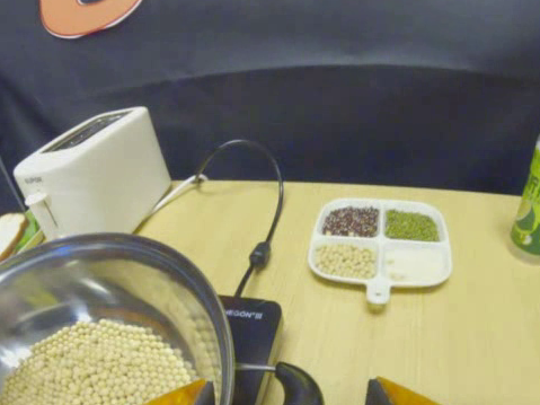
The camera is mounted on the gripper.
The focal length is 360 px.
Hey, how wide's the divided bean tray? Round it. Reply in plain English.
The estimated width of the divided bean tray is 0.16 metres.
